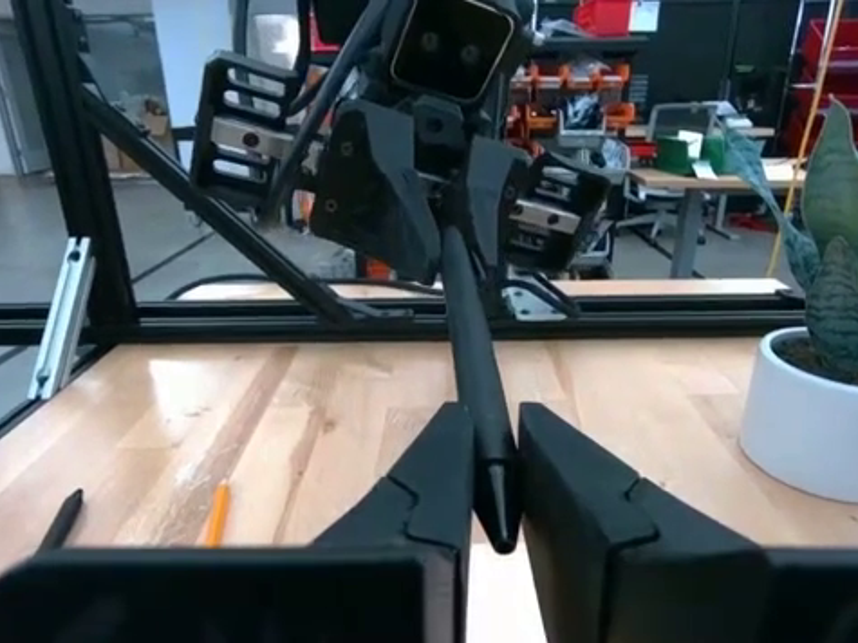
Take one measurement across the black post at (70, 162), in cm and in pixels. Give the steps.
Real span ≈ 4.2 cm
Endpoints: (53, 167), (102, 155)
Span in the image = √((102 − 53)² + (167 − 155)²) = 50 px
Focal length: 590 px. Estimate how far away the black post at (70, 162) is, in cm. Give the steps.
Distance from the camera = focal length × real span ÷ span in the image = 590 × 4.2 ÷ 50 = 49.6 cm
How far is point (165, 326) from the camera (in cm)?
57.1
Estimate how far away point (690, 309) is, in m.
0.59
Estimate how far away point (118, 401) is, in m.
0.47
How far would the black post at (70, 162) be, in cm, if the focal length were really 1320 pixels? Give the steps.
Distance from the camera = focal length × real span ÷ span in the image = 1320 × 4.2 ÷ 50 = 110.9 cm
